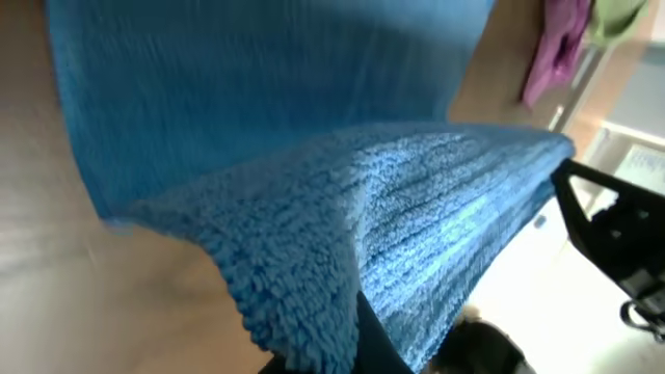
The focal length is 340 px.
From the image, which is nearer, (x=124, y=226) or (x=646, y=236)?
(x=124, y=226)

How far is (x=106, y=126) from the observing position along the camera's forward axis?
121 millimetres

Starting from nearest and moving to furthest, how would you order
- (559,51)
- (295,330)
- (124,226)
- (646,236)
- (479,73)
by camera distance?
(295,330) → (124,226) → (646,236) → (479,73) → (559,51)

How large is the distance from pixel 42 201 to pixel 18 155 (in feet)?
0.061

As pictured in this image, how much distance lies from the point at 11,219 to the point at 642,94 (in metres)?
3.347

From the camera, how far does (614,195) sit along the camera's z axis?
0.925ft

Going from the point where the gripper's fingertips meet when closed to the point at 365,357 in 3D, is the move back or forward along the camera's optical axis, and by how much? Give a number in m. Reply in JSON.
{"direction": "back", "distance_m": 0.037}

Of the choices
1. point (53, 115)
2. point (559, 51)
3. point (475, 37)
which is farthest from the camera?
point (559, 51)

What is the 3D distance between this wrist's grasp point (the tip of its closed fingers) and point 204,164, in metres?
0.095

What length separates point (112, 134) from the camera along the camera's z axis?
0.123 metres

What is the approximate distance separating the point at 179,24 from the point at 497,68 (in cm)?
37.3

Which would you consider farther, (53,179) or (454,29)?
(454,29)

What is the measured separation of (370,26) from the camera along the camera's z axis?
19.8 centimetres

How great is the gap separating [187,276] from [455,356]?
1.227 ft

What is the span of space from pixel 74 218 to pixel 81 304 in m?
0.046

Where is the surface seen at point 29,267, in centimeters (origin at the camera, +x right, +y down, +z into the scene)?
(-11.5, 3.0, 12.6)

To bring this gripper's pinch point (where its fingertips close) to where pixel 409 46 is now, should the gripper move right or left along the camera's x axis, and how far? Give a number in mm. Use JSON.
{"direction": "right", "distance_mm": 54}

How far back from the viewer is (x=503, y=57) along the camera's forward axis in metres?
0.391

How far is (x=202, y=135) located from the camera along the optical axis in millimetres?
150

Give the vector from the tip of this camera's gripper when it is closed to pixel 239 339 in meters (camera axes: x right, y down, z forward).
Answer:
(-0.073, 0.083, 0.164)

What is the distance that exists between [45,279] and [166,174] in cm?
6.1

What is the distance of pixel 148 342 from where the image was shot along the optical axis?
0.621 feet

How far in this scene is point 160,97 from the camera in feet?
0.425

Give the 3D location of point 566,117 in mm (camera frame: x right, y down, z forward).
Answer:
(697, -210, 1006)

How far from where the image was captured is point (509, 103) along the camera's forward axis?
1.639ft

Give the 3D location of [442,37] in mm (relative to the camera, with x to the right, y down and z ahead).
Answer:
(84, -117, 262)

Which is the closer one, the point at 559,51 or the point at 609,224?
the point at 609,224
